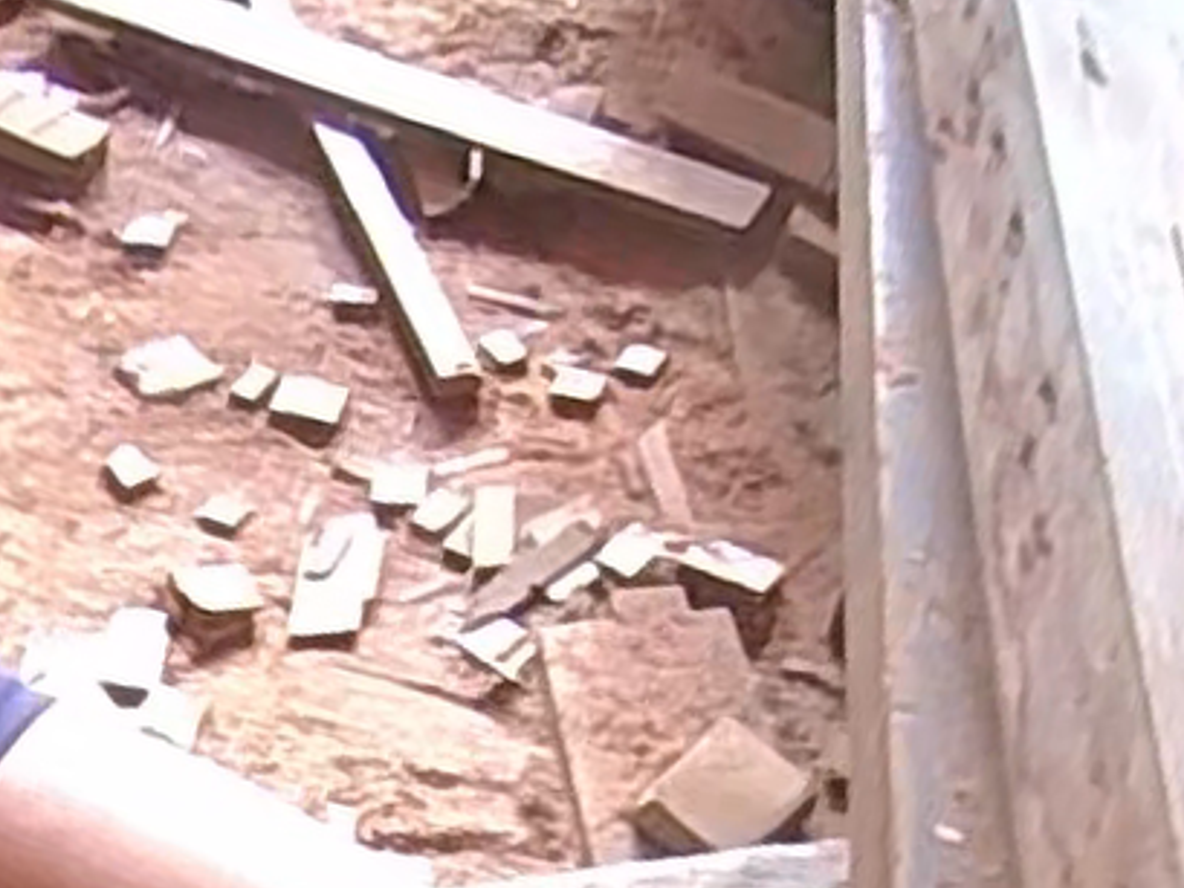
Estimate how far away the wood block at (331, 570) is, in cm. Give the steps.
Edges: (362, 513), (316, 645)
True size ≈ 7.0 cm
Apparent size = √((362 − 316)² + (645 − 513)²) = 140 px
Focal length ≈ 1880 px
Distance from the camera = focal length × true size / apparent size = 1880 × 7.0 / 140 = 94.0 cm
